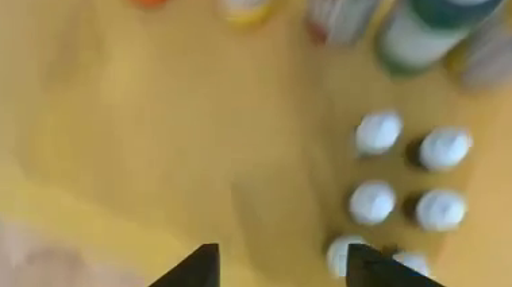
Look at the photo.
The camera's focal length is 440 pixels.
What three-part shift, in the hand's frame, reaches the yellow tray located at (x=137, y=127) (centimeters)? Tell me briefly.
Roughly 7.3 centimetres left, 0.6 centimetres up and 14.2 centimetres forward.

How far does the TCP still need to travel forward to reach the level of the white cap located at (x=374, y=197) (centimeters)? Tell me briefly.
8.4 centimetres.

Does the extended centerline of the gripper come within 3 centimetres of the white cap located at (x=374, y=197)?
no

